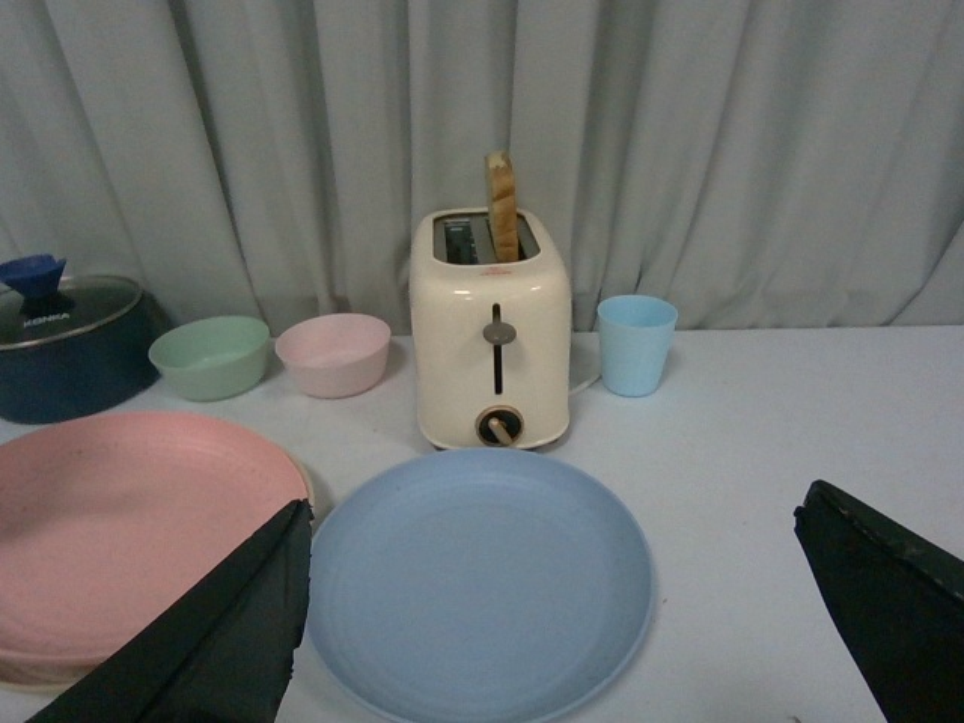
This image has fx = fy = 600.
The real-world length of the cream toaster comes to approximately 0.192 m.
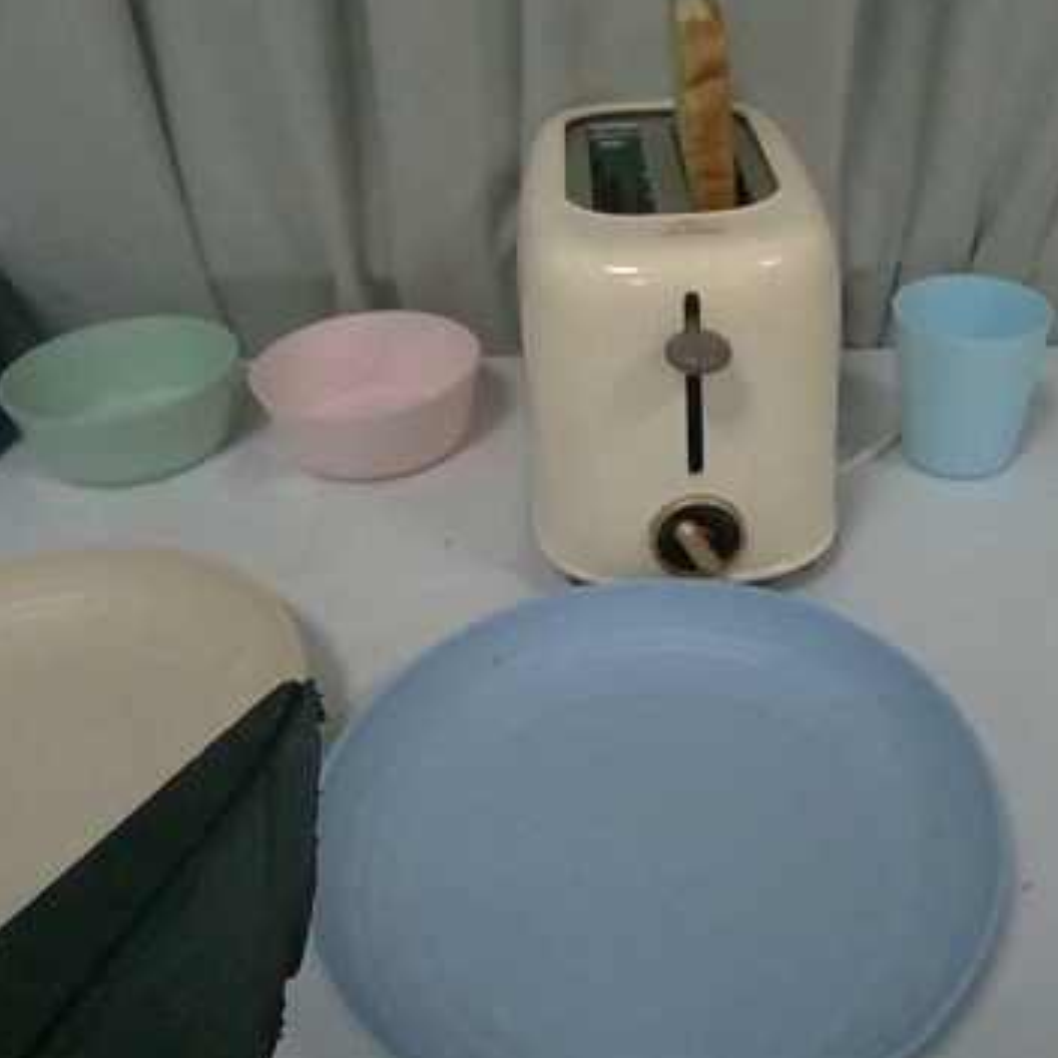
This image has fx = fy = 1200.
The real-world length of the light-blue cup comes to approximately 0.109 m.
